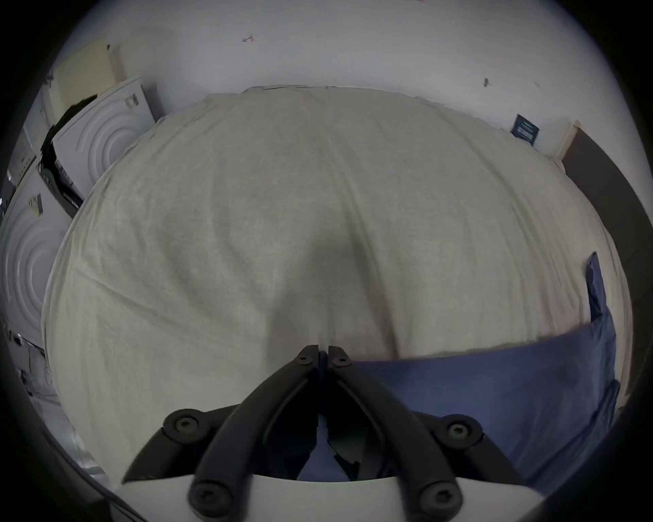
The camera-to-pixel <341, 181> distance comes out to 17.6 cm.
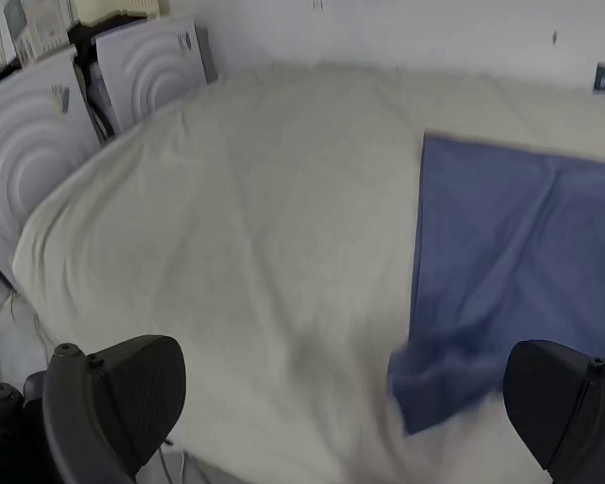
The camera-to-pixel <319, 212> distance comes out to 36.2 cm.
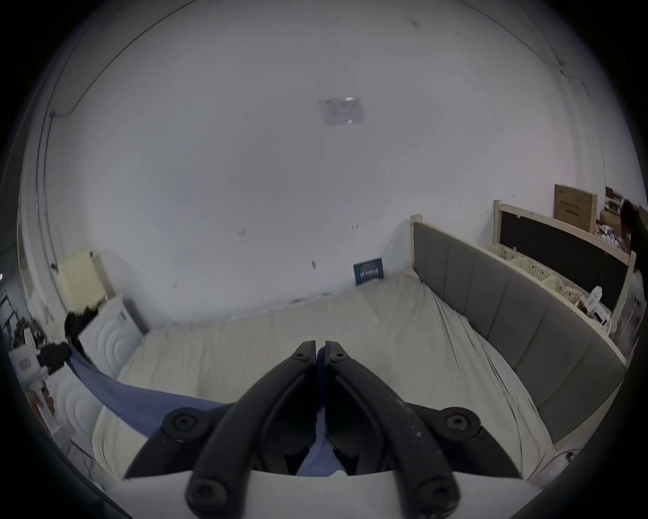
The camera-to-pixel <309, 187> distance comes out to 92.9 cm.
